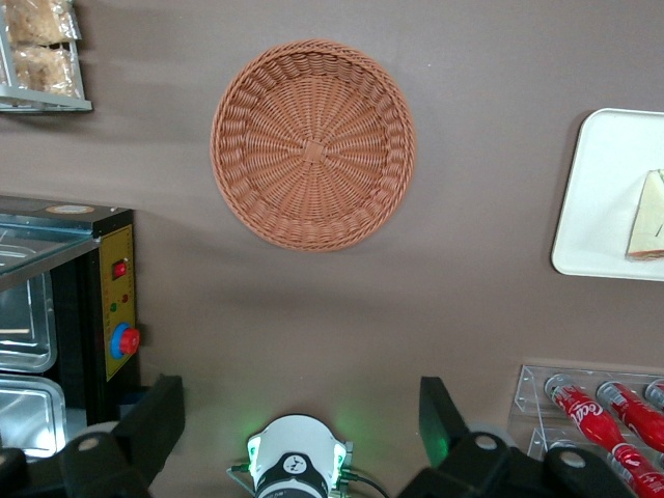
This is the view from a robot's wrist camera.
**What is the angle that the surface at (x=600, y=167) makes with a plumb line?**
roughly 90°

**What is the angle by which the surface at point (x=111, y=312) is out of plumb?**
roughly 0°

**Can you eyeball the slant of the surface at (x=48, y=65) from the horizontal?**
roughly 15°

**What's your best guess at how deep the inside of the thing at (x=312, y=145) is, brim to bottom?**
roughly 0.045 meters

